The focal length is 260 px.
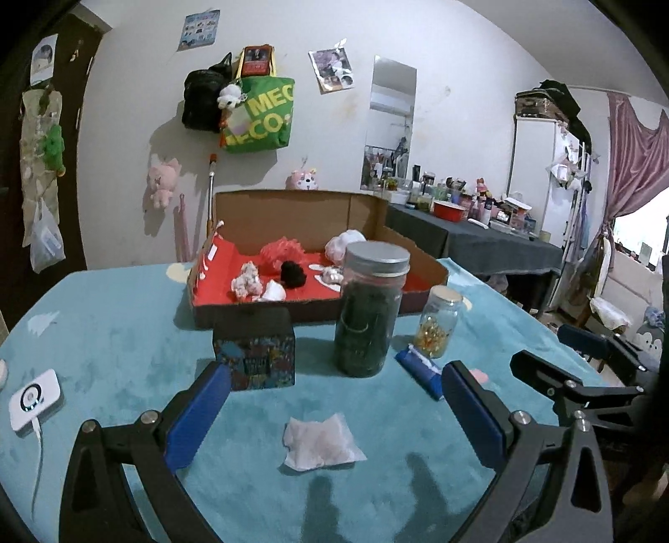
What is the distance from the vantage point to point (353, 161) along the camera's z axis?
1288mm

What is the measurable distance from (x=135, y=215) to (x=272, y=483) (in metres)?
1.494

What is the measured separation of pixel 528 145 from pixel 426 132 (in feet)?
3.070

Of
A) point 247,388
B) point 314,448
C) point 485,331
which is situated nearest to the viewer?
point 314,448

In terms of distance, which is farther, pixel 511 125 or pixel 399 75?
pixel 511 125

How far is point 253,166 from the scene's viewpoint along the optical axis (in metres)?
1.156

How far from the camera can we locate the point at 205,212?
1187 millimetres

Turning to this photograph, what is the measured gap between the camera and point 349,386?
236mm

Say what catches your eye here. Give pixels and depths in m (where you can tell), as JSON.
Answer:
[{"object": "black pompom", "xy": [293, 274], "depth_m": 0.389}, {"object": "white tissue", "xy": [320, 445], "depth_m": 0.163}, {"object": "dark patterned box", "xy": [255, 355], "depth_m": 0.198}, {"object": "small glass jar", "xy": [437, 322]}, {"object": "cardboard box", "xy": [318, 222], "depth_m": 0.526}, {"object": "metal lid", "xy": [377, 258], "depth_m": 0.197}]

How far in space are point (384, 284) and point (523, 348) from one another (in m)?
0.280

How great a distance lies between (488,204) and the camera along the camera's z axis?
1216mm

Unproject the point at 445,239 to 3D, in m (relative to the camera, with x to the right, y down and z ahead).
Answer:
(0.406, -0.188, 0.875)

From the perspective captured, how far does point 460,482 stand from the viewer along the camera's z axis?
140 millimetres

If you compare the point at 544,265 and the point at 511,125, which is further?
the point at 511,125

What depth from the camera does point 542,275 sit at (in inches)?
51.16

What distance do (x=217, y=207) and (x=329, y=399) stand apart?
0.417 metres

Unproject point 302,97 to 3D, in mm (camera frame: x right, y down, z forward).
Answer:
(-167, -997, 1044)

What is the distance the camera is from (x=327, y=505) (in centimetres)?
12.8
